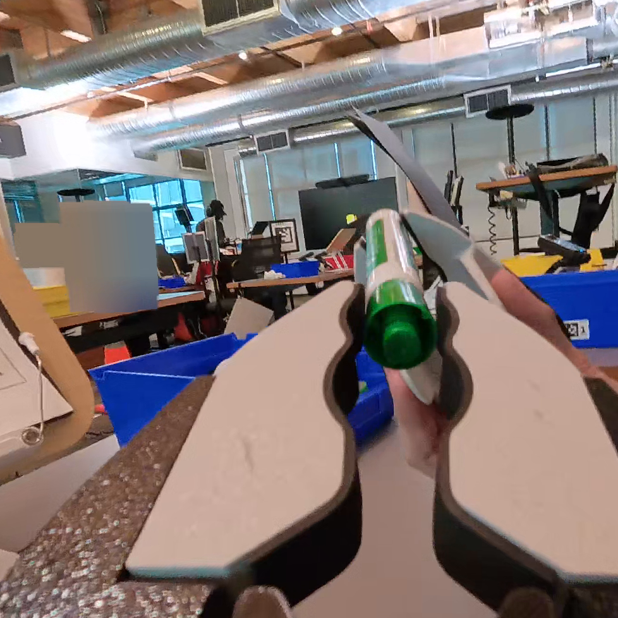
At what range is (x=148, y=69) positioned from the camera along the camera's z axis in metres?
4.827

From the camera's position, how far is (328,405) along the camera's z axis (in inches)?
3.43

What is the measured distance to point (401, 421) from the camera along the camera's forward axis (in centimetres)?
22.0

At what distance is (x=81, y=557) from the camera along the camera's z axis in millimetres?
68

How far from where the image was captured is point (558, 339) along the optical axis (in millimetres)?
218

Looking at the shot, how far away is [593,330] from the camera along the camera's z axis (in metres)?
0.711

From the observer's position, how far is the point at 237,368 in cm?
9.8

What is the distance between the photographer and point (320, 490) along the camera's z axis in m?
0.072

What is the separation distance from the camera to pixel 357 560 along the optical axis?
1.099 ft
